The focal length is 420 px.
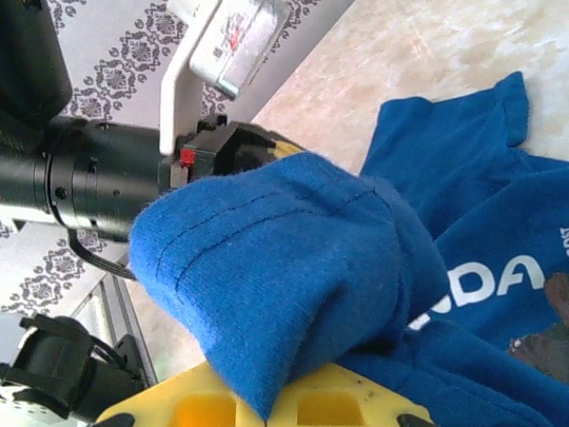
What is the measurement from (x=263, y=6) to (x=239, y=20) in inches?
0.41

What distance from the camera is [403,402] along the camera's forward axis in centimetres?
6.7

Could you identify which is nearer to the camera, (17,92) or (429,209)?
(17,92)

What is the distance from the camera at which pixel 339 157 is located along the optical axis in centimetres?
49.6

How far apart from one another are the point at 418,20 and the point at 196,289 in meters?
0.60

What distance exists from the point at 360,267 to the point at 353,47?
2.055 feet

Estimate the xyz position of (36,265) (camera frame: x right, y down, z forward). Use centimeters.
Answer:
(-41.5, 8.6, 67.1)

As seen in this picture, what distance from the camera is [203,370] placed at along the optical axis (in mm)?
77

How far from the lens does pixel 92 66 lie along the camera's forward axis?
2.040 ft

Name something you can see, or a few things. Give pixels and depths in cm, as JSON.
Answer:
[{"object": "royal-blue short-sleeved cotton t-shirt", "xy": [276, 272], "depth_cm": 7.5}]

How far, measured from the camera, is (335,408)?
72 mm

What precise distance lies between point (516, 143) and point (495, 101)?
2.37 inches

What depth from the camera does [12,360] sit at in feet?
1.20

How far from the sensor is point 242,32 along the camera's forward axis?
0.16 m

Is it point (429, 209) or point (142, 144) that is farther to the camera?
point (429, 209)

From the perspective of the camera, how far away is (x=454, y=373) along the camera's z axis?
0.378 ft

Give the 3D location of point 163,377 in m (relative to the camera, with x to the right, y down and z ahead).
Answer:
(-0.136, 0.186, 0.461)

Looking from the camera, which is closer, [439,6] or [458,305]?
[458,305]
